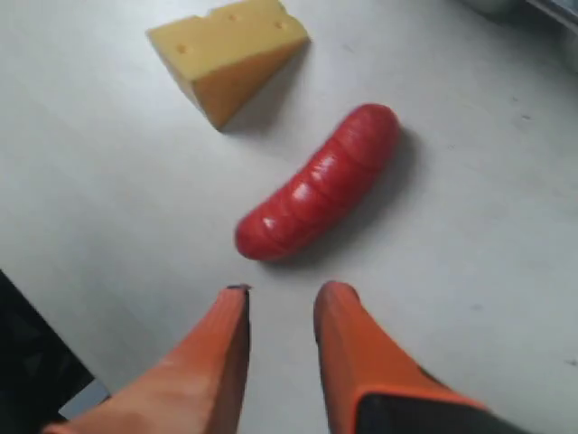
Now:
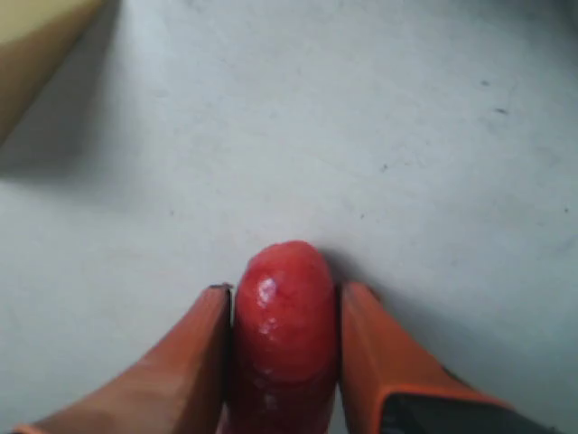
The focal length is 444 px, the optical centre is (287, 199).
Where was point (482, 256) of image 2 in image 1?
[514, 209]
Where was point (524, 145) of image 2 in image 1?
[545, 137]
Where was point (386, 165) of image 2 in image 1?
[452, 144]
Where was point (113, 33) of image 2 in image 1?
[304, 62]
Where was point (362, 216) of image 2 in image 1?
[434, 175]
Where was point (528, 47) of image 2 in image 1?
[548, 78]
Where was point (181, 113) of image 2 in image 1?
[332, 105]
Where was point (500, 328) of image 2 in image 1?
[526, 263]
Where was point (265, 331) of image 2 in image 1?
on the gripper
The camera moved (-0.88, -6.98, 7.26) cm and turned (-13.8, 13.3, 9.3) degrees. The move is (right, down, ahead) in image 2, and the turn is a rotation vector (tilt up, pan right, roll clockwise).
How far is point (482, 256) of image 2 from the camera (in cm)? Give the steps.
Same point in image 1: (514, 209)
Lens distortion: small
Without the rotation = (514, 209) rotated by (13.8, -13.3, -9.3) degrees = (391, 77)
Shift in y = 77 - 256 = -179 px
Pixels from centre = 77 - 199 = -122 px
Depth = (focal length · move down - pixels from centre · move ahead) / shift = (444 · (-6.98) - (-122) · 7.26) / (-179) = (-3099.12 - (-885.72)) / (-179) = -2213.4 / (-179) = 12.4 cm
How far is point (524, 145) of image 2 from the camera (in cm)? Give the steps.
Same point in image 1: (545, 137)
Lens distortion: small
Without the rotation = (545, 137) rotated by (13.8, -13.3, -9.3) degrees = (414, 1)
Shift in y = 1 - 145 = -144 px
Pixels from centre = 1 - 199 = -198 px
Depth = (focal length · move down - pixels from centre · move ahead) / shift = (444 · (-6.98) - (-198) · 7.26) / (-144) = (-3099.12 - (-1437.48)) / (-144) = -1661.64 / (-144) = 11.5 cm
